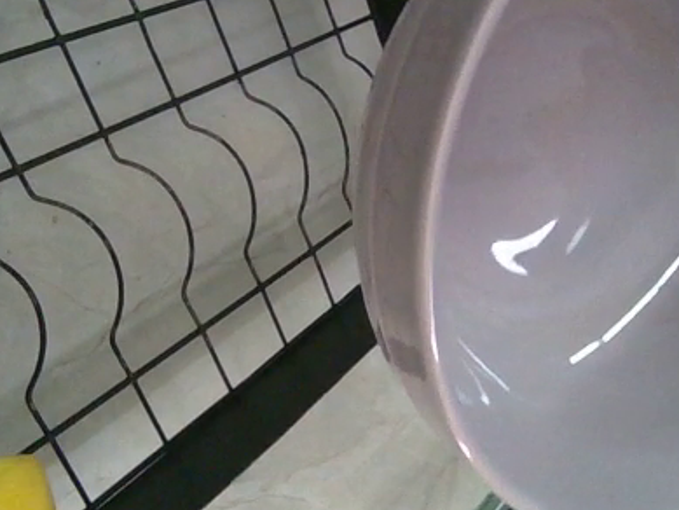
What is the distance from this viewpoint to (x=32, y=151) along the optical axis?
27.6cm

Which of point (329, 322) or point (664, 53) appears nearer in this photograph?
point (664, 53)

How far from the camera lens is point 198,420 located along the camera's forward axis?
0.309 m

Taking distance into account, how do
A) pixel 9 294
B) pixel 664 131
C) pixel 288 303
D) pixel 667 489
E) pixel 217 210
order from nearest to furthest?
pixel 667 489, pixel 664 131, pixel 9 294, pixel 217 210, pixel 288 303

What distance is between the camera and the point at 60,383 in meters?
0.283

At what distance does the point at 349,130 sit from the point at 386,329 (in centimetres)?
28.2

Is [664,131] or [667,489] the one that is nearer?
[667,489]

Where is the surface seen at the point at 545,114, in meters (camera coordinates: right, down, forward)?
(0.053, -0.036, 0.170)

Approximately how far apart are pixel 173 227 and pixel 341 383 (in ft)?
0.436

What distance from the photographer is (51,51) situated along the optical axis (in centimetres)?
28.0

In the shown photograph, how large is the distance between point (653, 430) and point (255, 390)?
0.181 m

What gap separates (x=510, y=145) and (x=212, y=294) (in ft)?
0.645

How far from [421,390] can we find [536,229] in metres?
0.078

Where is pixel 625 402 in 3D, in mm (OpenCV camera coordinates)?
(76, 39, 177)

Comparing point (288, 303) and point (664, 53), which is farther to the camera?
point (288, 303)

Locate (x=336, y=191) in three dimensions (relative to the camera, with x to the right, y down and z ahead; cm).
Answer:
(-0.1, -3.6, 38.4)

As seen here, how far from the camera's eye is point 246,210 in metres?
0.344

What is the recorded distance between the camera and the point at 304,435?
0.368m

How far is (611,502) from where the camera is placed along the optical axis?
15.2cm

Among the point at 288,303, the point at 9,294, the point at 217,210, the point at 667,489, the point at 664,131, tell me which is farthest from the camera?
the point at 288,303

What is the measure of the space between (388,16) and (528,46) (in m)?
0.230

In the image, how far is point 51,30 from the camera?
280 millimetres

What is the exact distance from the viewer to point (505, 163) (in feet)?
0.559
